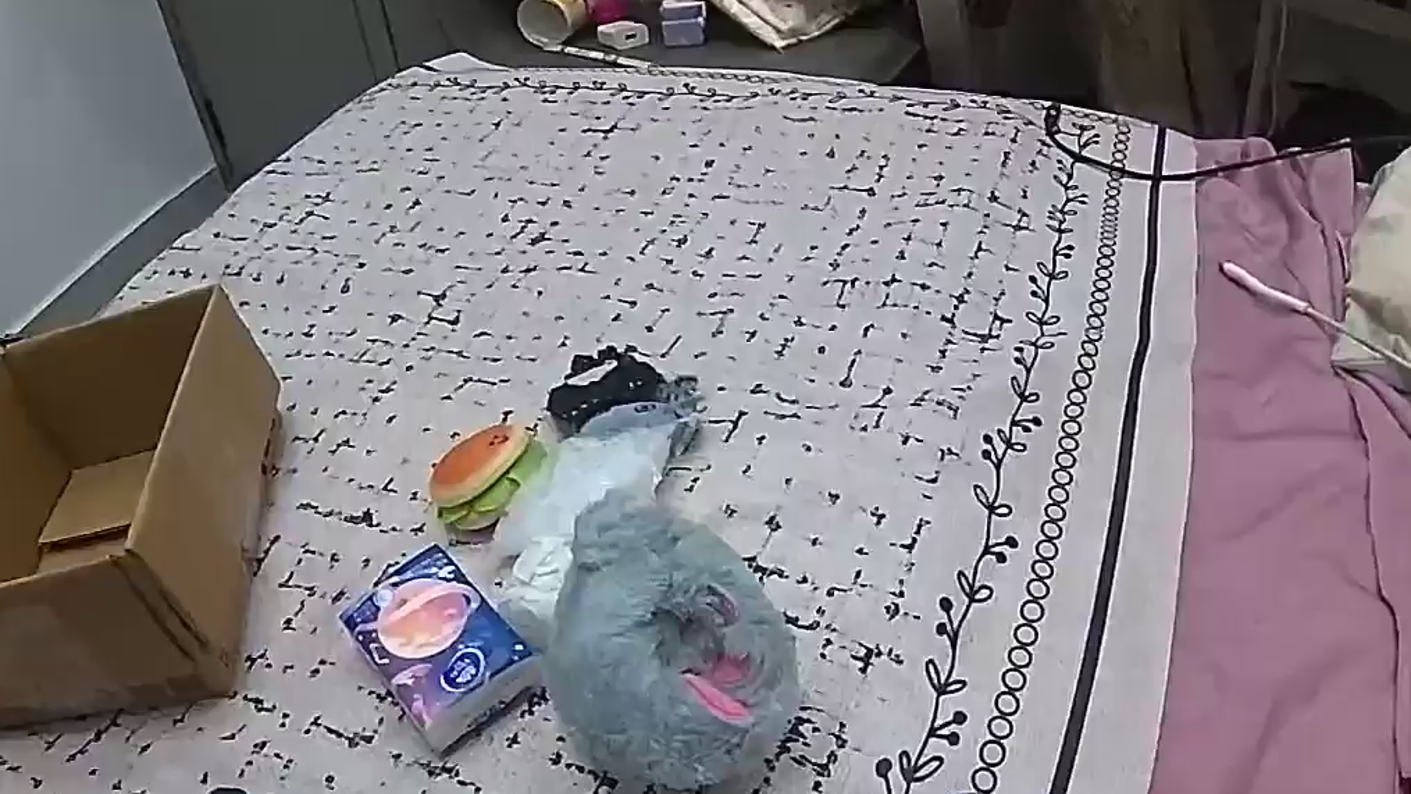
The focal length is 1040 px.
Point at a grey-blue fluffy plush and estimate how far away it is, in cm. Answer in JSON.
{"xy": [665, 669], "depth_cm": 34.1}
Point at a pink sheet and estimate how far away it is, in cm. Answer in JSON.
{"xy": [1331, 537], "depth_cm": 38.3}
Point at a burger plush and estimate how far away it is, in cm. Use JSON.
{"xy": [488, 477], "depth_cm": 45.4}
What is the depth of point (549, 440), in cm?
51.3
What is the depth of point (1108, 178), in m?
0.61
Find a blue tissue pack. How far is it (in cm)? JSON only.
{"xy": [442, 661], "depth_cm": 39.8}
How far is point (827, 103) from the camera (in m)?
0.71
